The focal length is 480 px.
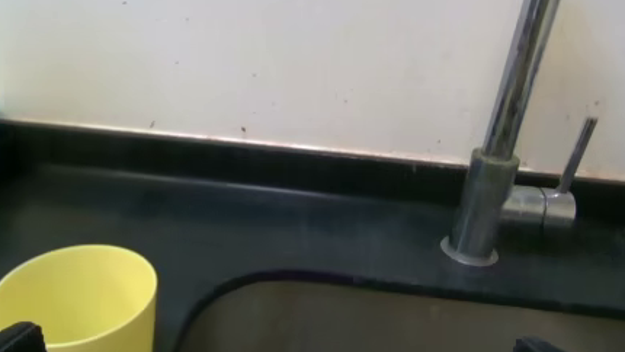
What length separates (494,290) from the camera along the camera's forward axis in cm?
38.4

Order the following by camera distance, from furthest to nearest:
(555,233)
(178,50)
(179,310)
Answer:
(178,50) → (555,233) → (179,310)

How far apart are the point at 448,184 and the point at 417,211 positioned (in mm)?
45

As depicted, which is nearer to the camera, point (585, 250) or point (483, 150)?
point (483, 150)

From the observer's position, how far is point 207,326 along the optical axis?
32.6cm

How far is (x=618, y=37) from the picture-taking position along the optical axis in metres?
0.464

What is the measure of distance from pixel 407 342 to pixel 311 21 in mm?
304

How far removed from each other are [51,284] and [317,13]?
1.111 ft

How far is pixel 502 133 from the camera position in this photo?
0.381 m

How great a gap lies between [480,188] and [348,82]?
0.174 meters

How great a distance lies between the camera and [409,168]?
498 millimetres

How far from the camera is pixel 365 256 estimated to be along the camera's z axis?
0.408 m

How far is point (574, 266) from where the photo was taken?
0.425 meters

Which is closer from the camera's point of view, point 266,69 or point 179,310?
point 179,310

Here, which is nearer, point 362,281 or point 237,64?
point 362,281

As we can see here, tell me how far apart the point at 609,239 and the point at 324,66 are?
322 millimetres

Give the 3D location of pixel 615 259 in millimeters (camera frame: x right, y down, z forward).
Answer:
(271, 76, 442)

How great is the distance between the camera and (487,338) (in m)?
0.349

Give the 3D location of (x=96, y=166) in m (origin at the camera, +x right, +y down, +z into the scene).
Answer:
(-0.240, -0.010, 0.513)

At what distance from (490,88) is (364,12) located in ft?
0.477

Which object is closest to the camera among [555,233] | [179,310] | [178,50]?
[179,310]

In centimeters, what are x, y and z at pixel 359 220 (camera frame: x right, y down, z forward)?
(4.5, 4.3, 46.4)

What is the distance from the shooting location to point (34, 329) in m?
0.089
